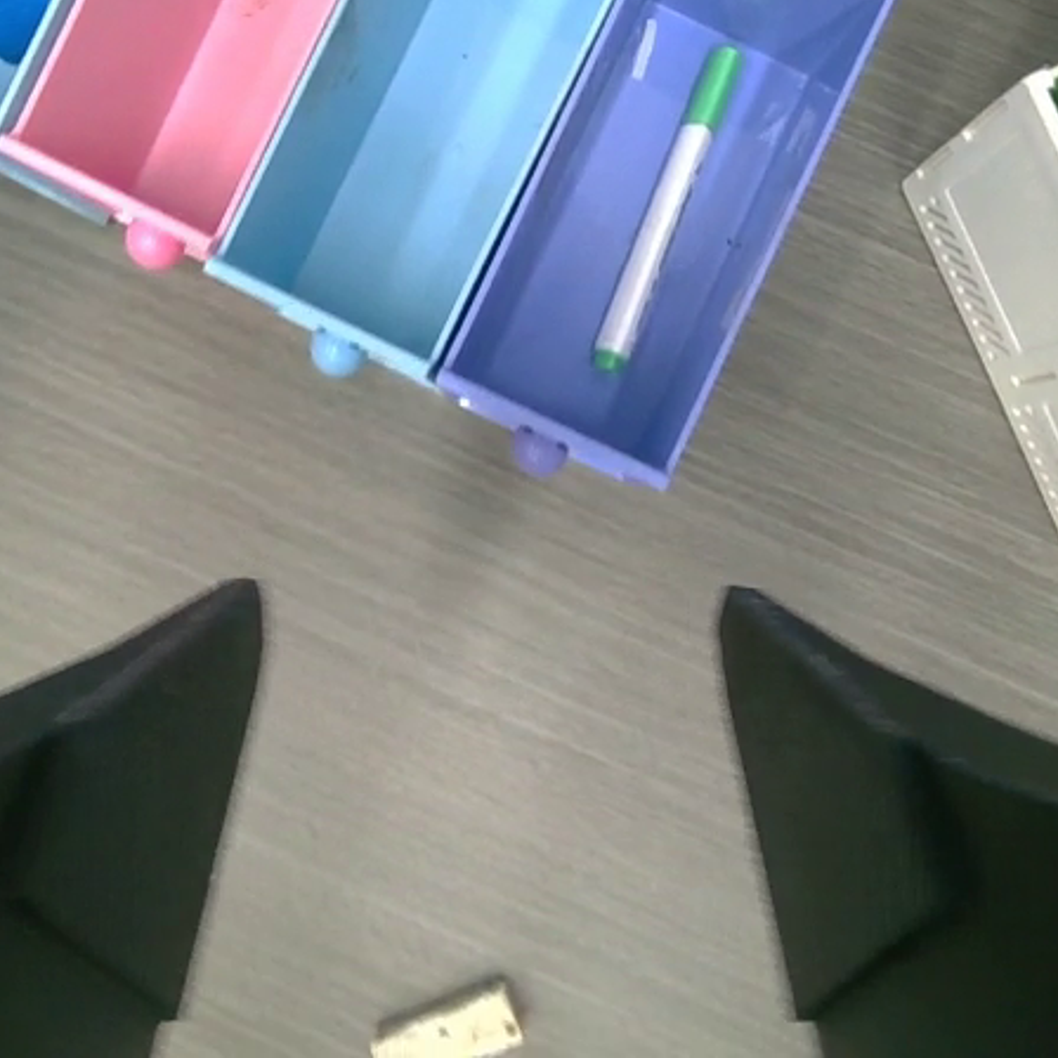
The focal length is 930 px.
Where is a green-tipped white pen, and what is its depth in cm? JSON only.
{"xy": [723, 67], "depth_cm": 32.4}
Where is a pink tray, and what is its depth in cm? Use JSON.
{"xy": [199, 20], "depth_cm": 33.6}
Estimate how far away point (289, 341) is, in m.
0.348
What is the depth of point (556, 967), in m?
0.346
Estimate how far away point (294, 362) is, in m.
0.348
